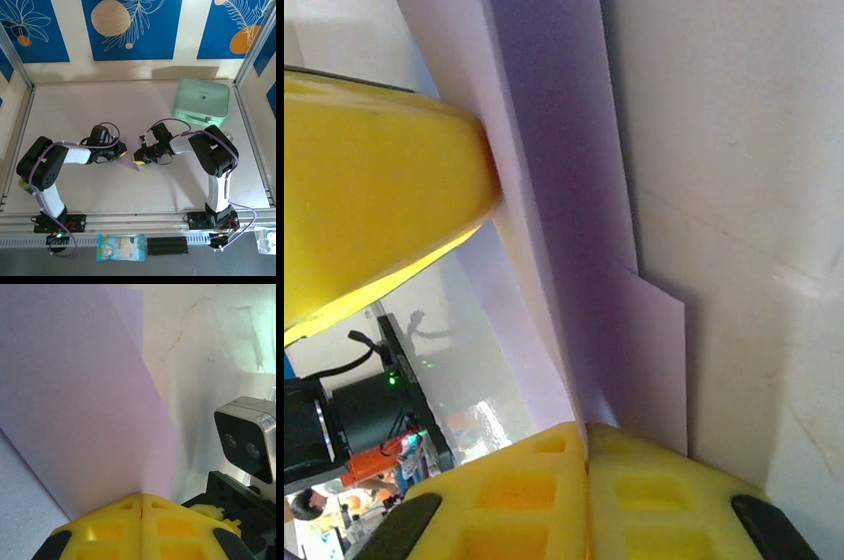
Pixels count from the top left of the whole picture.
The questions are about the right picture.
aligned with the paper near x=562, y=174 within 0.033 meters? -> no
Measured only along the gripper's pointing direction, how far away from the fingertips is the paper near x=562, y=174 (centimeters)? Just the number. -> 0.8
